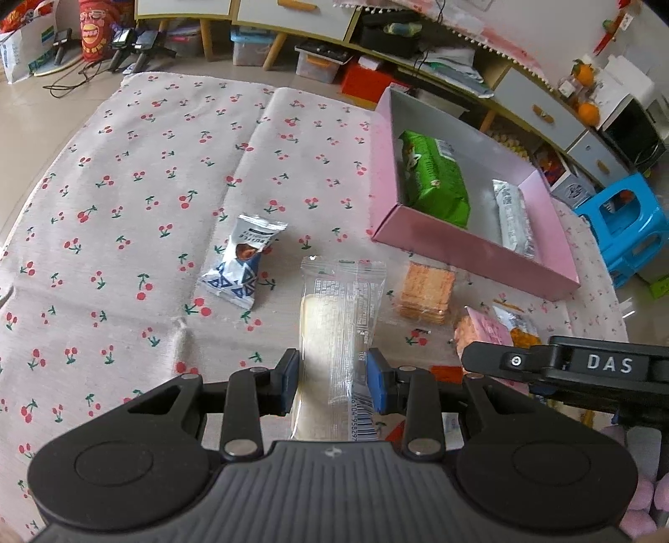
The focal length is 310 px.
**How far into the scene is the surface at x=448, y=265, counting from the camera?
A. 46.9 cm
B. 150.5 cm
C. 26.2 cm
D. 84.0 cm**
C

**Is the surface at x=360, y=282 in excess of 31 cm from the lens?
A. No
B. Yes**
A

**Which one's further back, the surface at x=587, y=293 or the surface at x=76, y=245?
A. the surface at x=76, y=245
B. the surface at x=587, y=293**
B

